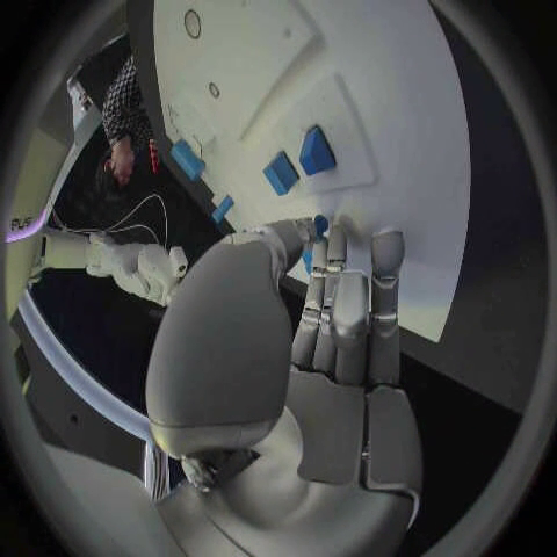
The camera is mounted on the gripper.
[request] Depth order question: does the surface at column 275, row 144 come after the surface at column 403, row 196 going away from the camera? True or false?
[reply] True
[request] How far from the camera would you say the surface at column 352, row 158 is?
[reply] 7.4 cm
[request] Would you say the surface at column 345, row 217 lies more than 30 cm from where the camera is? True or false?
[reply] False
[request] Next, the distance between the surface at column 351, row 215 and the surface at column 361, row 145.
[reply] 4.9 cm
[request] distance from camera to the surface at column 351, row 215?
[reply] 11.0 cm
